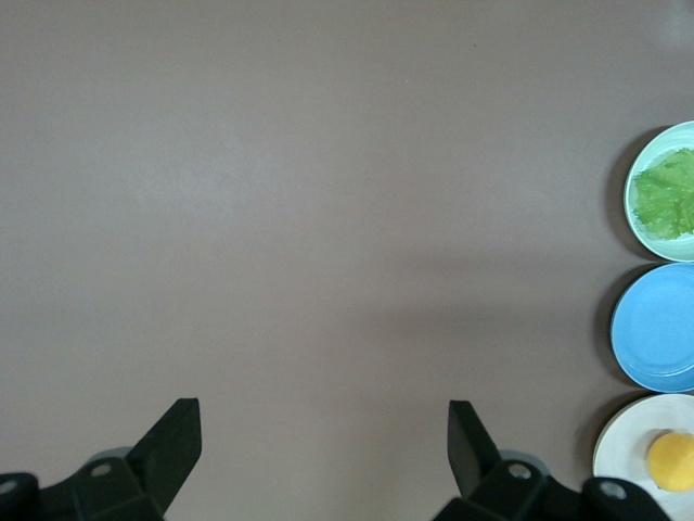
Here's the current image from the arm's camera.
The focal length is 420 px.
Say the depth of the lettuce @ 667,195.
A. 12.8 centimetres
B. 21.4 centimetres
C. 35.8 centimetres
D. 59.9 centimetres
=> D
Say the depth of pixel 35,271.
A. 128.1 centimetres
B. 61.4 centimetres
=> B
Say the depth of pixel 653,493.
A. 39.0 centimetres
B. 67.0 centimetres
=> B
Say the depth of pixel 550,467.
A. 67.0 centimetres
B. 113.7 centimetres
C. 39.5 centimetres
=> A
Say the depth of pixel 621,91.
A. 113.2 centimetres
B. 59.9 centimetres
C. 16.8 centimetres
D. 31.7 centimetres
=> B
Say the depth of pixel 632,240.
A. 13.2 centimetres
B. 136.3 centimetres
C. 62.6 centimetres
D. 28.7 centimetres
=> C
